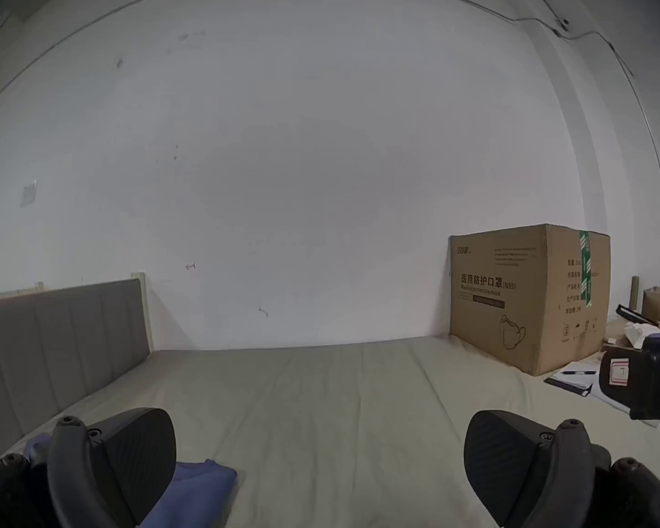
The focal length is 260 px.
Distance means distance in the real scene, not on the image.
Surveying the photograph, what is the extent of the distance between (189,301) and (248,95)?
41.52 inches

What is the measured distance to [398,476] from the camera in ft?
1.11

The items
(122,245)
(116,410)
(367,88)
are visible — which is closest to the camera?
(116,410)

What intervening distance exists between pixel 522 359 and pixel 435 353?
35.2 cm

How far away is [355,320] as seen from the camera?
46.28 inches

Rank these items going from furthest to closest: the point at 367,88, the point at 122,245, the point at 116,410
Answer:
the point at 367,88 → the point at 122,245 → the point at 116,410

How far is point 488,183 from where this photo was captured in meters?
1.25

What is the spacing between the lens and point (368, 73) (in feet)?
3.88

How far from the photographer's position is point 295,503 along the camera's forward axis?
28.7 cm

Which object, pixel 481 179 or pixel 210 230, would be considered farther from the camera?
pixel 481 179

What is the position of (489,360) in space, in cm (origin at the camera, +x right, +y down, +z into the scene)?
(60.9, 35.0, 82.4)

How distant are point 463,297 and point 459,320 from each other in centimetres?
12.0

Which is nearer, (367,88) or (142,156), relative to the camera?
(142,156)

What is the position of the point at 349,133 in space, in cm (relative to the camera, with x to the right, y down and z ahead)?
(9.7, -63.8, 117.2)

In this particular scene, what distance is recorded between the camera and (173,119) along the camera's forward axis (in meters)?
1.05

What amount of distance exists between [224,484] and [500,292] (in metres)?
1.04

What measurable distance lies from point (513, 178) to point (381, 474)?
163.0 centimetres

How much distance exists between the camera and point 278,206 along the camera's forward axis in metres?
1.13

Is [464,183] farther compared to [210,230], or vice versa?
[464,183]

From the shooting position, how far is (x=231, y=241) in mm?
1105

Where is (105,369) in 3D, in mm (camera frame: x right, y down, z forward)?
(-802, 356, 643)

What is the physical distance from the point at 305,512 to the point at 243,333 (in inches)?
36.09

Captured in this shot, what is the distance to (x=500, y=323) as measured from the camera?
85.4 cm
